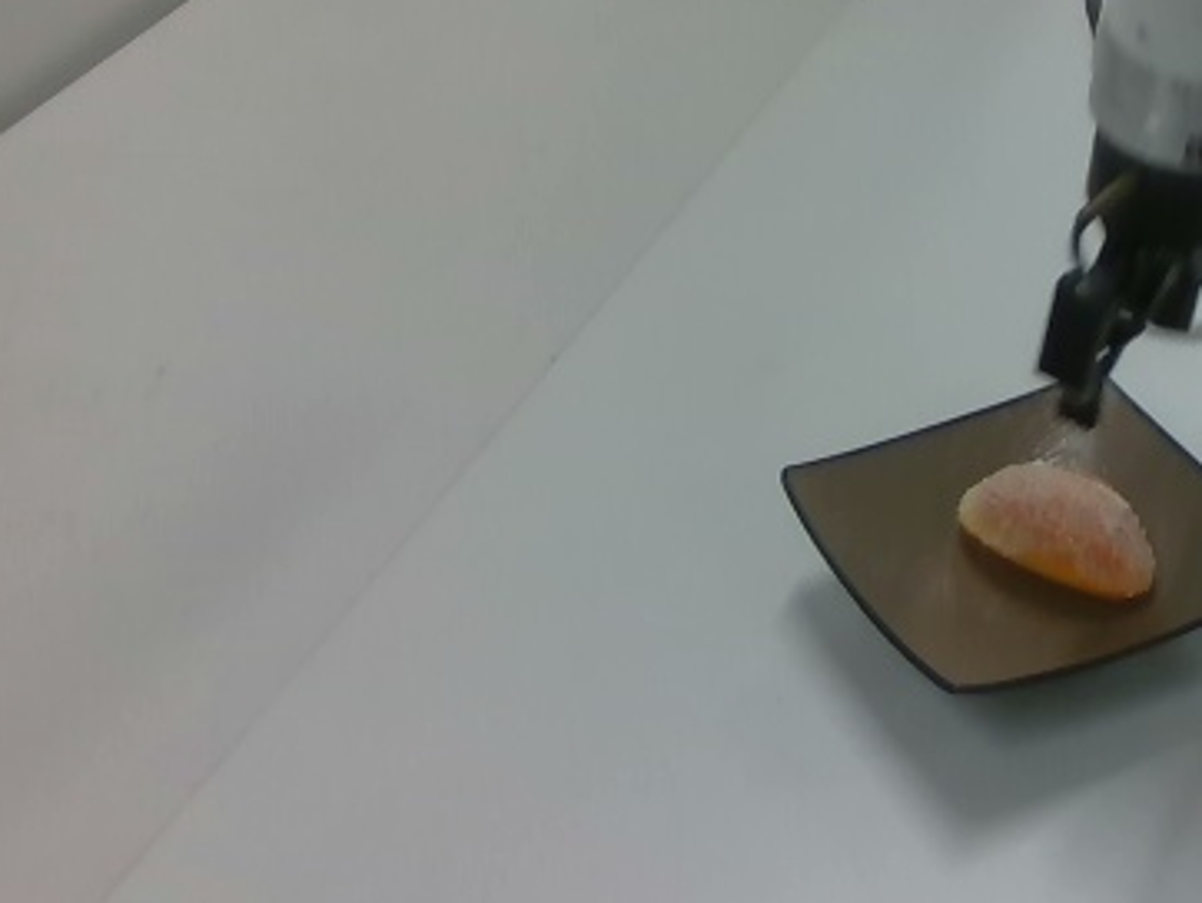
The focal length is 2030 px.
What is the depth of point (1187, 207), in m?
0.912
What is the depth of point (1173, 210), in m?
0.912
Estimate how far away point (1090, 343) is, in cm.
94.0
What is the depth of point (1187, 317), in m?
1.053
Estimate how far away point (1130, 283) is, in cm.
94.6
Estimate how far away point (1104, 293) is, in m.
0.928
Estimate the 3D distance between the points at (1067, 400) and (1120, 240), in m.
0.096
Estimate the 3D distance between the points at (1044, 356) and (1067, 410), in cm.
5.1
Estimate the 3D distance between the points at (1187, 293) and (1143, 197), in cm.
14.1
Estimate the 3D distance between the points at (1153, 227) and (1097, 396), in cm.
10.4
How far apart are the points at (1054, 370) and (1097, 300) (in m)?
0.050
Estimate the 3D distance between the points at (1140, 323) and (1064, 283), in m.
0.053
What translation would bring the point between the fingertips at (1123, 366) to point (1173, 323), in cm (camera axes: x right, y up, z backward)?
2.9, 2.3, -2.1
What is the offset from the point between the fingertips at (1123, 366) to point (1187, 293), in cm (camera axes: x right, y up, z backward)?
3.3, 3.8, -0.2
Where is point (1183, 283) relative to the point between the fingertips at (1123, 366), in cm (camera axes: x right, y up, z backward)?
3.1, 4.3, 0.0
